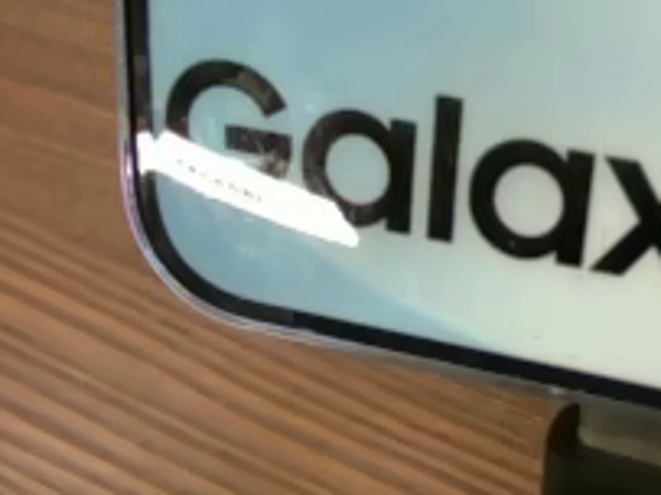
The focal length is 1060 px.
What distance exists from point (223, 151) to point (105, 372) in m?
0.252

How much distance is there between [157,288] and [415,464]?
87 millimetres

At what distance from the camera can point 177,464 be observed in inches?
11.93

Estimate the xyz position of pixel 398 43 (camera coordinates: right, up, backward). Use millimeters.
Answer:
(4, 12, -63)

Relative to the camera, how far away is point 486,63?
2.40 inches

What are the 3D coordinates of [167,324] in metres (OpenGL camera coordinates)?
(-0.041, -0.021, -0.303)

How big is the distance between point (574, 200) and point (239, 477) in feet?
0.803

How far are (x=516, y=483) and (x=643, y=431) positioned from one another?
18.7 centimetres

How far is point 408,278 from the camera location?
67 mm

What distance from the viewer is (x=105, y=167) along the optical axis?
311mm

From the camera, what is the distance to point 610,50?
58 millimetres

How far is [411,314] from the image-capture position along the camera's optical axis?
6.8 centimetres

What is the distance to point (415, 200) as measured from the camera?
0.065 meters

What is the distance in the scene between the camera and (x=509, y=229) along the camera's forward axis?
0.063 m

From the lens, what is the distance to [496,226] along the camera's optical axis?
63mm

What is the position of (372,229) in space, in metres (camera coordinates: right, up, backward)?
(0.003, 0.001, -0.067)
